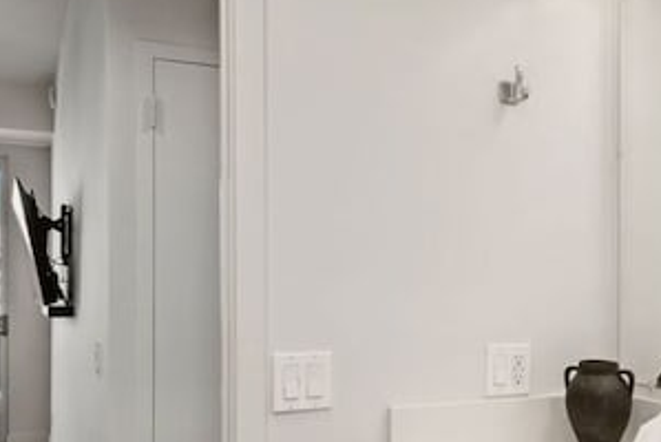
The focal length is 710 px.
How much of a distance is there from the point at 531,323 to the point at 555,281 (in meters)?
0.13

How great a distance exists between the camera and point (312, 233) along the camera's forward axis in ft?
5.18

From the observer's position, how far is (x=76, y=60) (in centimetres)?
372

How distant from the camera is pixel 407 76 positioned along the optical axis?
1.67 m

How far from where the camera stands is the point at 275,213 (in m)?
1.56

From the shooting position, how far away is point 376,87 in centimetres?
165

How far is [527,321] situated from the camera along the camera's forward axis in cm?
172

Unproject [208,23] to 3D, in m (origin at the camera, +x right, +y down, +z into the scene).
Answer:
(-0.40, -0.67, 2.63)

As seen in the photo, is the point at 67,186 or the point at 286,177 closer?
the point at 286,177

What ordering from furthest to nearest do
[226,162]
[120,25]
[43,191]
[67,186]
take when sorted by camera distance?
[43,191] → [67,186] → [120,25] → [226,162]

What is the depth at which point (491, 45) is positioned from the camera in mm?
1746

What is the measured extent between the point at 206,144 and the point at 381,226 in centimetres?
113

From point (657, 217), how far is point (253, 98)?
3.31ft

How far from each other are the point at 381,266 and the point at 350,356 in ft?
0.71

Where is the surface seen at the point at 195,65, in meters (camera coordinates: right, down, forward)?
(-0.44, -0.52, 2.59)

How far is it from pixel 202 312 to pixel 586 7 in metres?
1.58

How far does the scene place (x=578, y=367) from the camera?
1607 mm

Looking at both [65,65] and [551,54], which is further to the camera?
[65,65]

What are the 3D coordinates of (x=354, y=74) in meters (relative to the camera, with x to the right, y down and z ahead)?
(0.06, -0.33, 1.64)

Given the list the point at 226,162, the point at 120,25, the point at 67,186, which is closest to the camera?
the point at 226,162

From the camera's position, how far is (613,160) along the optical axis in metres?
1.82

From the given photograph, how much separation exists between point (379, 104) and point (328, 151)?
0.54ft
